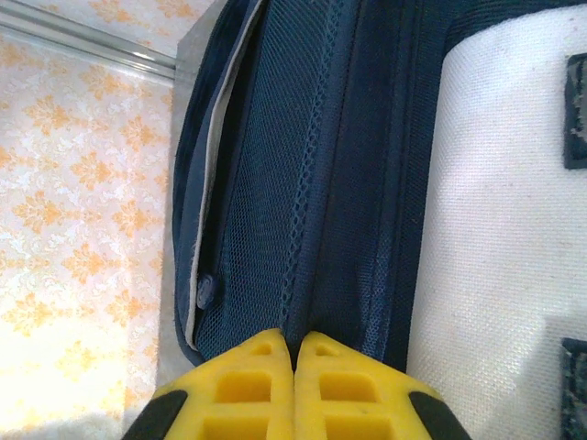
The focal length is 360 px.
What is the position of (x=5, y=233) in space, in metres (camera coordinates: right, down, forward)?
(-0.392, 0.022, 0.476)

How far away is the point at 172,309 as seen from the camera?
1.627ft

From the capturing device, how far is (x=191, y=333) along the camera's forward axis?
0.15m

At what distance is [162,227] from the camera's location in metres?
0.61

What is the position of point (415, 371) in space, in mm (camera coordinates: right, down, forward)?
(40, 53, 122)

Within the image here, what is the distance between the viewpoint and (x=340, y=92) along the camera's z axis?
0.10 metres

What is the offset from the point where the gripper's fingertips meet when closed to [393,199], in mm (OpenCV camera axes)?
(33, -41, 31)

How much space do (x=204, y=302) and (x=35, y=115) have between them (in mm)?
517

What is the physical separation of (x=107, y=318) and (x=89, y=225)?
14.7 cm

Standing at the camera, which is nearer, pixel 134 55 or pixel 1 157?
pixel 1 157

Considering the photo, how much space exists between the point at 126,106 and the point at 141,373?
433 millimetres

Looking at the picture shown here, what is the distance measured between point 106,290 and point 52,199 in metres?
0.15

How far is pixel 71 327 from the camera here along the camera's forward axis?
51.8 centimetres

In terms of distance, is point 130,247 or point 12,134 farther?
point 130,247

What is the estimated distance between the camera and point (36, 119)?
1.647ft

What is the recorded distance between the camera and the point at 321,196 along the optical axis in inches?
3.96

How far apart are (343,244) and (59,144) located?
559mm

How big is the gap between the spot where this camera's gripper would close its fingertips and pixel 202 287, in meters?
0.07

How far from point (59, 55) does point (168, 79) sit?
6.14 inches

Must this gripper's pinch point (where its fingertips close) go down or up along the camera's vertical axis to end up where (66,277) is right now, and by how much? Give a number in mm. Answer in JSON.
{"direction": "down", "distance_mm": 53}

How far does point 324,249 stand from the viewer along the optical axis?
102mm

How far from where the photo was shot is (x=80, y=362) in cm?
52.4

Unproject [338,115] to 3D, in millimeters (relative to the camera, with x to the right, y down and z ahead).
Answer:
(12, -29, 104)

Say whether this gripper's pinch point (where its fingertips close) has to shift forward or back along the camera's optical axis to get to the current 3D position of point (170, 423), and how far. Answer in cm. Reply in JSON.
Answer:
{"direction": "back", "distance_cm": 3.9}
